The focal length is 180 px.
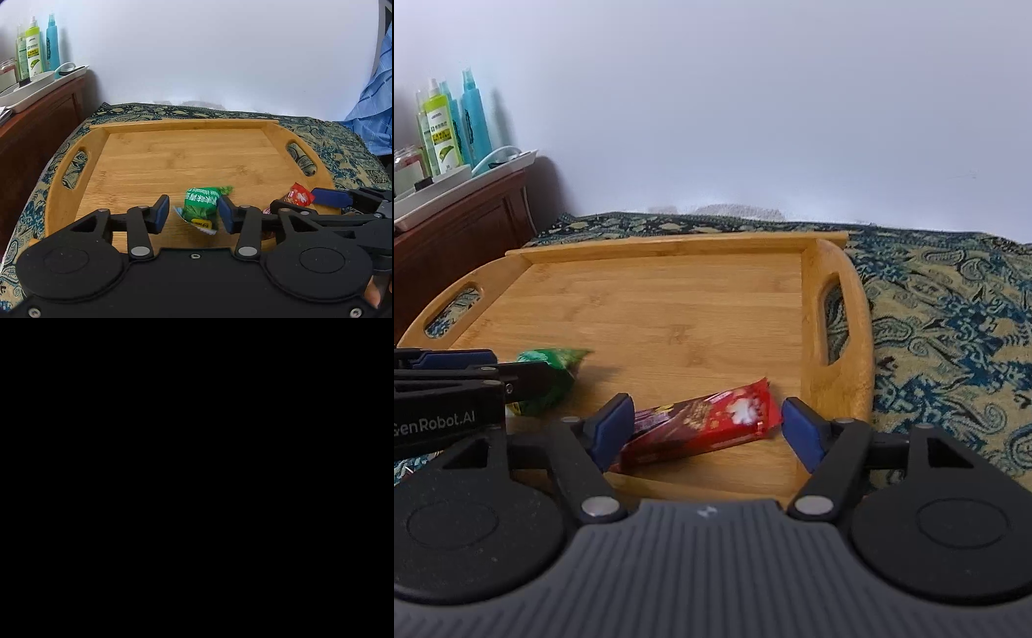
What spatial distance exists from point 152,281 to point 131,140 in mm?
280

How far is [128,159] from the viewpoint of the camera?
0.261 m

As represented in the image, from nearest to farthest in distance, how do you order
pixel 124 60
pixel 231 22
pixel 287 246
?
pixel 287 246
pixel 231 22
pixel 124 60

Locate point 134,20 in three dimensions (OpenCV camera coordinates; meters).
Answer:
(-0.164, -0.361, 0.374)

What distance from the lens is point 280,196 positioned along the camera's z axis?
0.690 feet

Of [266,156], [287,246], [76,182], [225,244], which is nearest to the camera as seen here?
[287,246]

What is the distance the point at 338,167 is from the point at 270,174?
17.5cm

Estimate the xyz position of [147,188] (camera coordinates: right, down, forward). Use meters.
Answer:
(-0.059, 0.042, 0.216)

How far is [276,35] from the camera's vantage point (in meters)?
0.396

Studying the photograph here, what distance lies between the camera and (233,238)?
0.543 feet

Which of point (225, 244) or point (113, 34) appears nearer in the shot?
point (225, 244)

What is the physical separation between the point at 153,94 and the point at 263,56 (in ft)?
1.097

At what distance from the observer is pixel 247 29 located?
395 millimetres

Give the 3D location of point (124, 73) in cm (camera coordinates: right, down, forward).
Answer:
(-20.6, -23.4, 46.4)

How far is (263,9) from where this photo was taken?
0.353 meters

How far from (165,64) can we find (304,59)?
1.383ft

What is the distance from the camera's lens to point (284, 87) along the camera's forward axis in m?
0.489

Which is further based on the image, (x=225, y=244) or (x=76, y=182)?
(x=76, y=182)

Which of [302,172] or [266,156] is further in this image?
[266,156]

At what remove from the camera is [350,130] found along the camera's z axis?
1.421 feet

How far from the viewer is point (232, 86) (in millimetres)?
494

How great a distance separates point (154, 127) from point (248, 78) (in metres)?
0.324

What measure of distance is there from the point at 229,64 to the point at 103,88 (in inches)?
14.90
